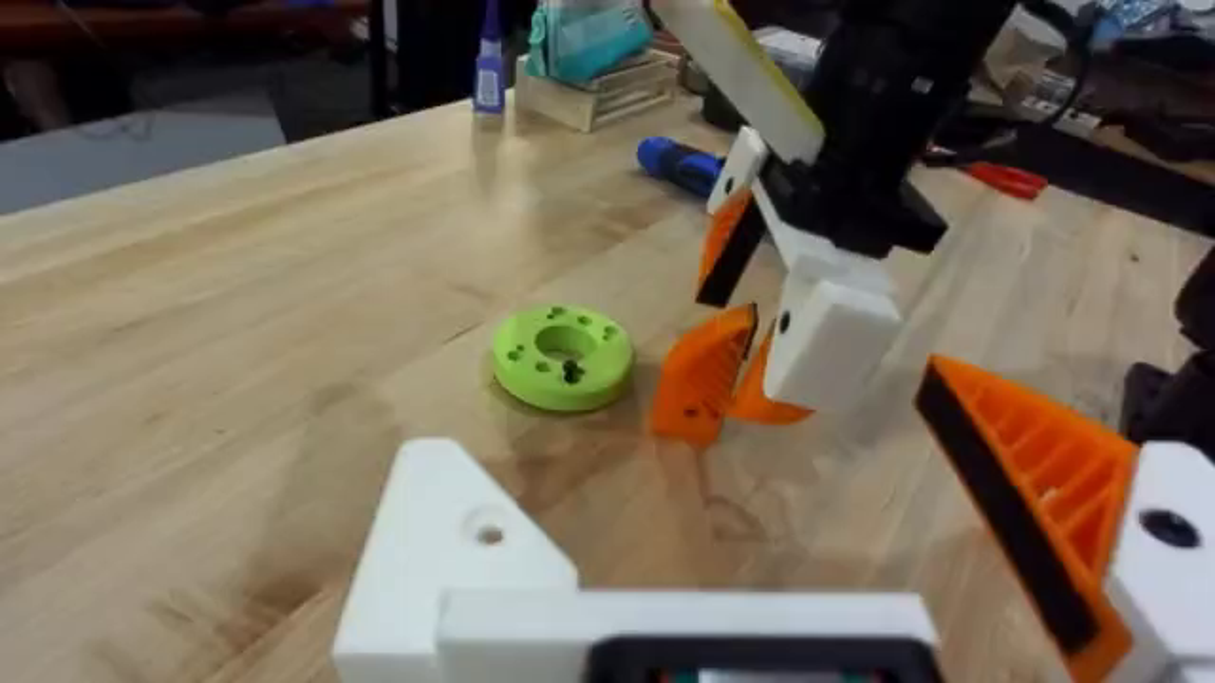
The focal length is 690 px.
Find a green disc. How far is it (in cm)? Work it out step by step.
Pixel: (562, 382)
Endpoints: (494, 358), (633, 358)
Apparent size = 633 − 494 = 139 px
Real size ≈ 8.4 cm
Distance = focal length × real size / apparent size = 690 × 8.4 / 139 = 41.7 cm
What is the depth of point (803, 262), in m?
0.269
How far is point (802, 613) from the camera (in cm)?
8.7
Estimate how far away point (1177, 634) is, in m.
0.093
